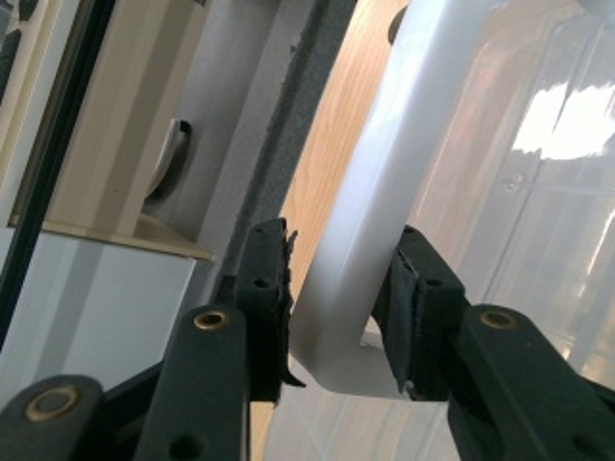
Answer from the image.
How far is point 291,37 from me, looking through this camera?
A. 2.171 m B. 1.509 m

B

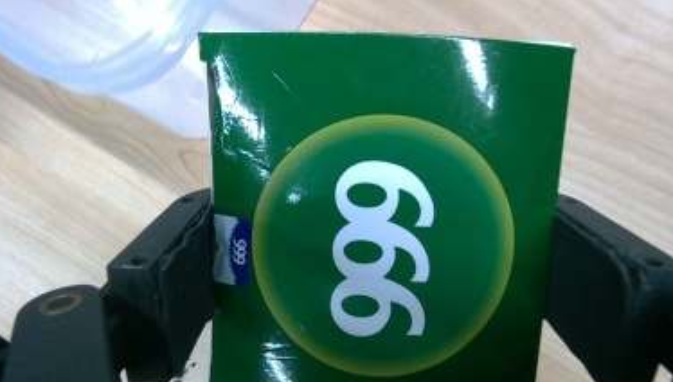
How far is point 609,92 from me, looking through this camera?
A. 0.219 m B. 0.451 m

A

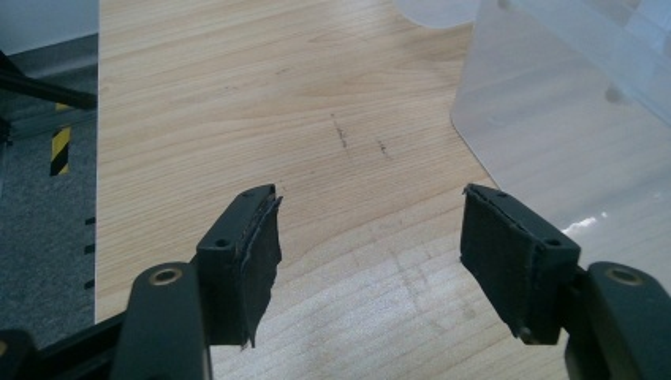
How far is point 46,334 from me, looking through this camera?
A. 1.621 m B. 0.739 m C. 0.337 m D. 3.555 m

B

